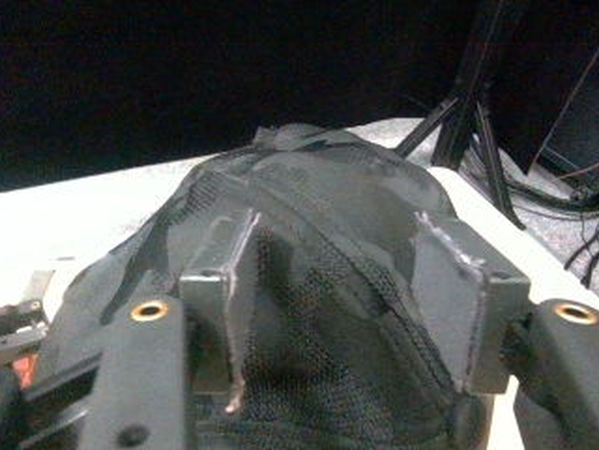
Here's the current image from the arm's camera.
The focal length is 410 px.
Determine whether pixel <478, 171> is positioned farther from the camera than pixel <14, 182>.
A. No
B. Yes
B.

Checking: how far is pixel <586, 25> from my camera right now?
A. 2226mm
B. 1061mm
B.

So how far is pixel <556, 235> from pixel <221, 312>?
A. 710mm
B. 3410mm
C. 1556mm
C.

